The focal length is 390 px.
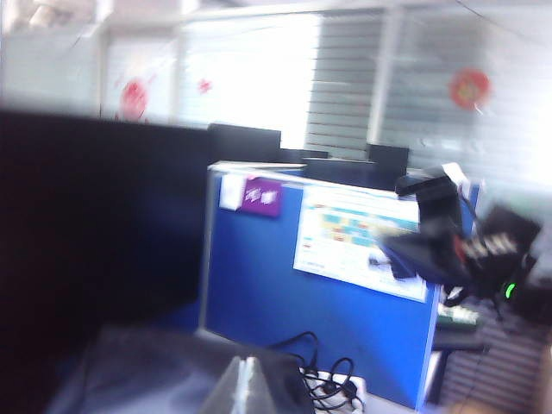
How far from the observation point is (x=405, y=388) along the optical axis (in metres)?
0.81

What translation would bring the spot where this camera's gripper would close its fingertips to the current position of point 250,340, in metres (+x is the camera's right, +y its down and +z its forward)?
(-0.074, 0.298, 0.900)

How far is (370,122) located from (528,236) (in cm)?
141.0

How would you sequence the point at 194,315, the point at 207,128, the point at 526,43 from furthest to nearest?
the point at 526,43
the point at 194,315
the point at 207,128

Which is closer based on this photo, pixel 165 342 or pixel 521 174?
pixel 165 342

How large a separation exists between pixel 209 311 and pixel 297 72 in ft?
4.43

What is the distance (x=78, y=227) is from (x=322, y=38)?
1632 mm

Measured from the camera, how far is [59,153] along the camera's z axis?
523 mm

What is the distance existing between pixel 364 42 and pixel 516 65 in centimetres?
62.6

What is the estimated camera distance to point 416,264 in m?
0.42

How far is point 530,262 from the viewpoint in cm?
45.0

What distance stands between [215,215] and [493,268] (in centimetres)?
69.4

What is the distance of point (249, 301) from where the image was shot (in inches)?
38.63

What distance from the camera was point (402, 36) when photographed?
1.70 m

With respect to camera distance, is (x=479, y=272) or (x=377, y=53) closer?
(x=479, y=272)

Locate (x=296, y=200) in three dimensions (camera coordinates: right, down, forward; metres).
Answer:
(0.029, -0.017, 0.881)

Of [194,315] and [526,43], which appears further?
[526,43]

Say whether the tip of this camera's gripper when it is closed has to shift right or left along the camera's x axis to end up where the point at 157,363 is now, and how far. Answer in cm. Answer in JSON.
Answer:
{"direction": "left", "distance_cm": 16.8}

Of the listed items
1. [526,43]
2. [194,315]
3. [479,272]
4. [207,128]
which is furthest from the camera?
[526,43]

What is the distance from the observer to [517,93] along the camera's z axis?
4.994ft

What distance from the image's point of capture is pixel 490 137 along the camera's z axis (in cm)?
157.7

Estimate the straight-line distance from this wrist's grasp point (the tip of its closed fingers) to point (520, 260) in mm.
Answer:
453

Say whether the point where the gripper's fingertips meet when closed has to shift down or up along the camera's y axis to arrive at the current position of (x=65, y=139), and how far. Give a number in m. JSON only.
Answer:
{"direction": "up", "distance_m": 0.130}

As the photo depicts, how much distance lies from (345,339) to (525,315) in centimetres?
46.2

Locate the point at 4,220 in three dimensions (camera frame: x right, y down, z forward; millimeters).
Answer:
(-340, 15, 479)

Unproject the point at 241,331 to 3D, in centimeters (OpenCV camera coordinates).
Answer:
(-10.6, 31.7, 100.6)

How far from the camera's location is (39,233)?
1.697 ft
